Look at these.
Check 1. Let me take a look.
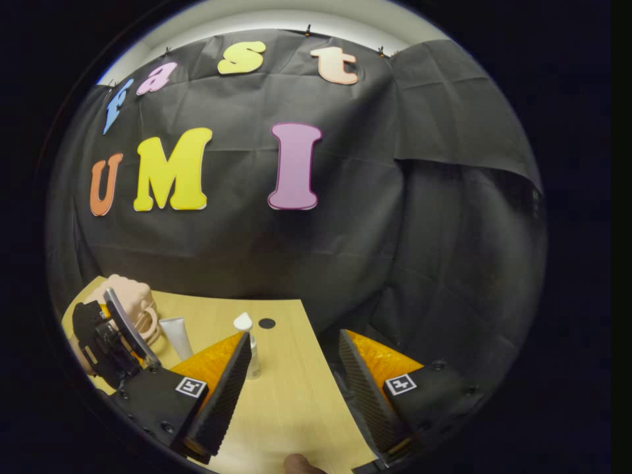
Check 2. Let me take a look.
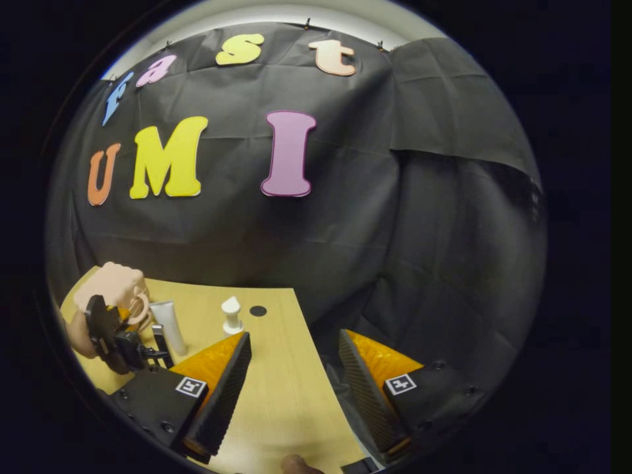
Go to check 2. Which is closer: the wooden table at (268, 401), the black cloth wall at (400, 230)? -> Checking the wooden table at (268, 401) against the black cloth wall at (400, 230), the one with less depth is the wooden table.
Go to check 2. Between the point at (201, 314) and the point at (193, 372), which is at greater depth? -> Comparing the point at (193, 372) and the point at (201, 314), the more distant object is the point at (201, 314).
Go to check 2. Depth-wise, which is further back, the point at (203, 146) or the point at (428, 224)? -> Of the point at (203, 146) and the point at (428, 224), the one sitting further away is the point at (428, 224).
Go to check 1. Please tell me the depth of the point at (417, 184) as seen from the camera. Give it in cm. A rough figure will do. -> The picture puts the point at (417, 184) at a depth of 80 centimeters.
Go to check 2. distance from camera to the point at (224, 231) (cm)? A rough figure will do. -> Along the camera's viewing axis, the point at (224, 231) is 70 centimeters out.
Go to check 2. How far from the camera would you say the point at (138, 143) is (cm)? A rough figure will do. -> The z-distance from the camera to the point at (138, 143) is 52 centimeters.
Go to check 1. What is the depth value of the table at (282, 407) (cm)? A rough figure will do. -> The estimated depth of the table at (282, 407) from the camera is 32 centimeters.
